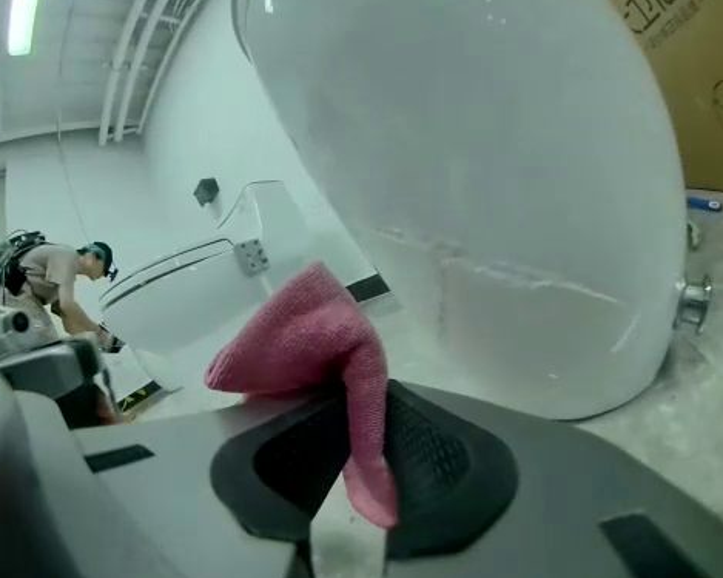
(1) what depth is the cloth @ column 316, row 362 at
Report lengths in cm.
Solution: 9.7cm
(2) How far is the spot at pixel column 279, row 171 from me, looking through this camera, in cm?
Solution: 102.0cm
(3) I'd like the distance from the camera to the spot at pixel column 182, row 262. Report lengths in cm.
Solution: 49.7cm
(4) Would you say the spot at pixel column 245, row 353 lies more than 5cm from where the camera is? (yes/no)
Solution: yes
(5) How far away does the spot at pixel column 168, row 293 sit from the point where this was shot, in cm?
Solution: 47.8cm
(6) What's the distance to the spot at pixel column 344, row 364 from the camera position, in cm?
Solution: 9.8cm
(7) I want to know how far the spot at pixel column 378, row 415 is from the camera. Report lengths in cm.
Solution: 9.6cm
